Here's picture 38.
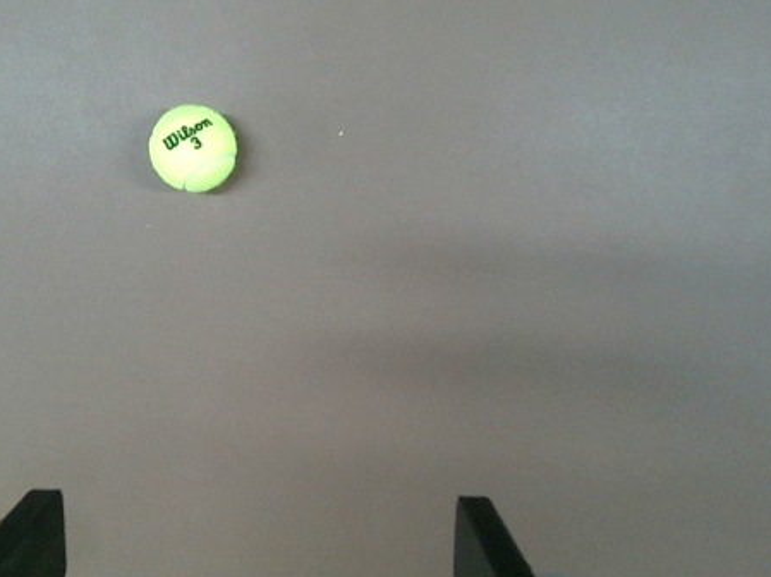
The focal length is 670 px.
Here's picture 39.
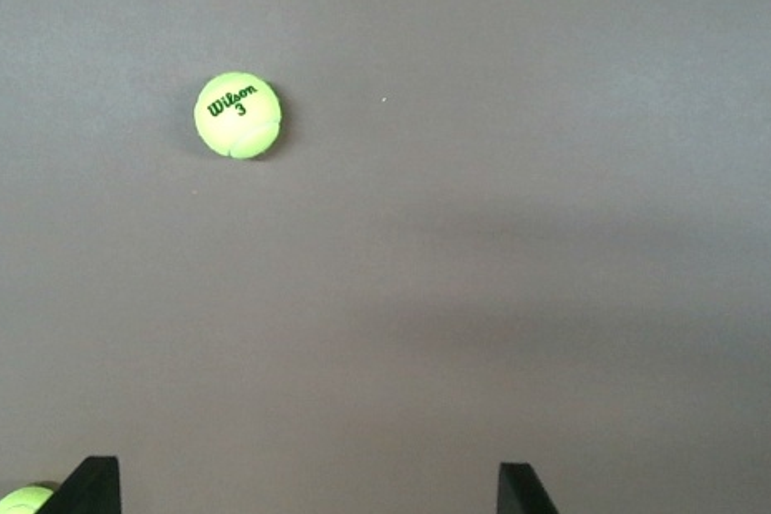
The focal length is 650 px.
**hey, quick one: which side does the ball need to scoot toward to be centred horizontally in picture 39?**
Right

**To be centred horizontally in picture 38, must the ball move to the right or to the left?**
Right

